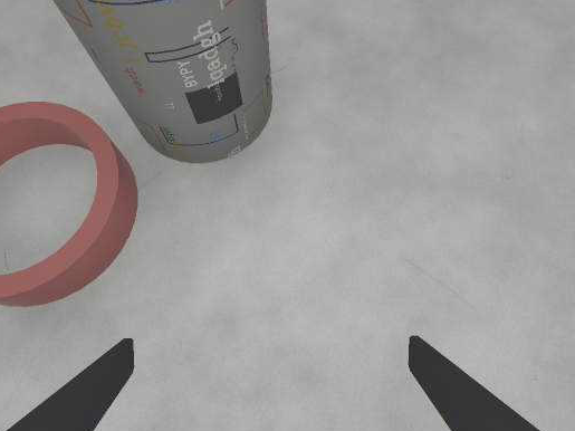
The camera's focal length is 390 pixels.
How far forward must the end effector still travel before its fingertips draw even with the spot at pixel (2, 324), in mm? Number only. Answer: 26
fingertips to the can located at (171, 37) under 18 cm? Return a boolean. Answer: true
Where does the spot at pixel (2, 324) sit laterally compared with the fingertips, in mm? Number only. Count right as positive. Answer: -121
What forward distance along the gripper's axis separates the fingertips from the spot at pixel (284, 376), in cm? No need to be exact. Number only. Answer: 1
